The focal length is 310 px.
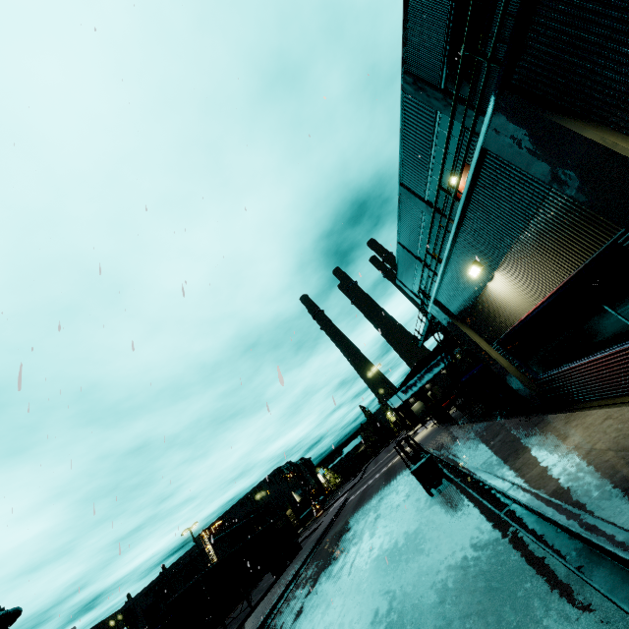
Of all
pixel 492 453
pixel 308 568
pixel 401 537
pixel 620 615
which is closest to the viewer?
pixel 620 615

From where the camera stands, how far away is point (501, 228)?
259 inches

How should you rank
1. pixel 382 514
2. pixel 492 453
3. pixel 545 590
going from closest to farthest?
pixel 545 590, pixel 492 453, pixel 382 514

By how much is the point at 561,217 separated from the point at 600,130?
164 centimetres

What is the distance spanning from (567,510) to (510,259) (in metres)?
4.79

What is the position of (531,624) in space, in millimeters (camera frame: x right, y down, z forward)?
(2728, 3903, 3959)

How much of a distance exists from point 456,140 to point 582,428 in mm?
15474

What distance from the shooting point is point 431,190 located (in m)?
21.4

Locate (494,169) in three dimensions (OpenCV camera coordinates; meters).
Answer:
(3.28, -2.64, 5.72)

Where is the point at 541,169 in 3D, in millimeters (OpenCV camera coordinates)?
(3421, -2189, 4750)

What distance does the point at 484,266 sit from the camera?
798 cm

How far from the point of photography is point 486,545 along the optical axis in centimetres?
631

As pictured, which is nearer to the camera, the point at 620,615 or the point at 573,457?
the point at 620,615

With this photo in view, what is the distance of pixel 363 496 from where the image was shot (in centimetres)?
3111

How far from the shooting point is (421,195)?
22562 mm

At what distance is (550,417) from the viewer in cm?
905

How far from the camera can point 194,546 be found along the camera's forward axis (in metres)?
63.0

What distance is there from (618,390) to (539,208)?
4.82 m

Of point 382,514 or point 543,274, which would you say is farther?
point 382,514

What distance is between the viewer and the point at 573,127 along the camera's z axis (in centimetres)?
403

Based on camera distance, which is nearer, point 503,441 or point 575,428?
point 575,428

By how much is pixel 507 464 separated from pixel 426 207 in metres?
18.8

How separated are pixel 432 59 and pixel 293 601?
2611 centimetres
